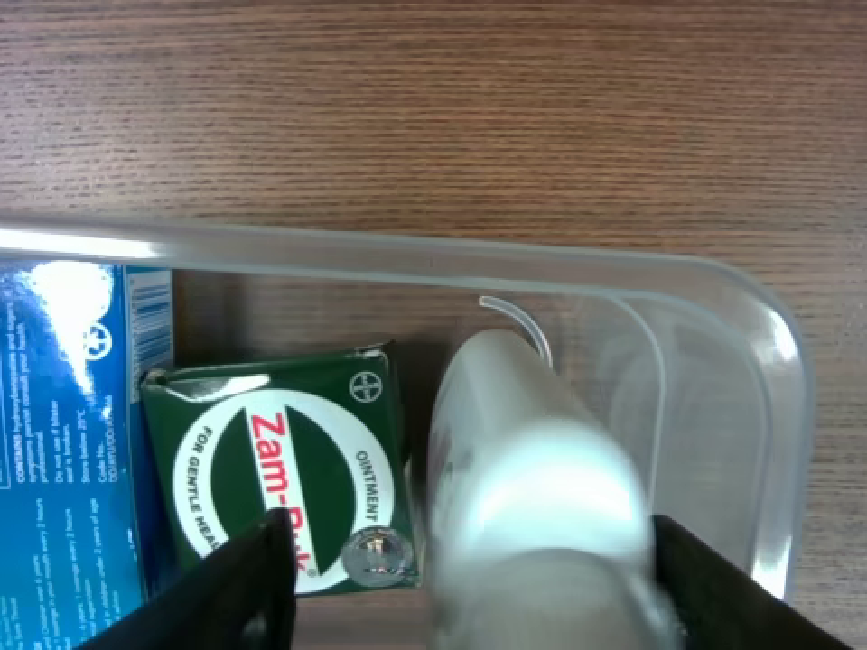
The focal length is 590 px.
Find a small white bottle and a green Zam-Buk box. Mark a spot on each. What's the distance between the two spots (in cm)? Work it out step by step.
Small white bottle: at (539, 504), depth ≈ 7.6 cm
Green Zam-Buk box: at (273, 432), depth ≈ 14.4 cm
Difference in the image plane ≈ 5.8 cm
Depth difference = 14.4 − 7.6 = 6.8 cm
Total distance = √(difference in the image plane² + depth difference²) = √(5.8² + 6.8²) = 8.9 cm
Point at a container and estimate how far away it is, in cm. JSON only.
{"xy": [678, 354], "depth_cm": 18.2}
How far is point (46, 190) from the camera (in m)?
0.168
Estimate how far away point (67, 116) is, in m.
0.165
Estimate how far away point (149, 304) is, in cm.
14.9
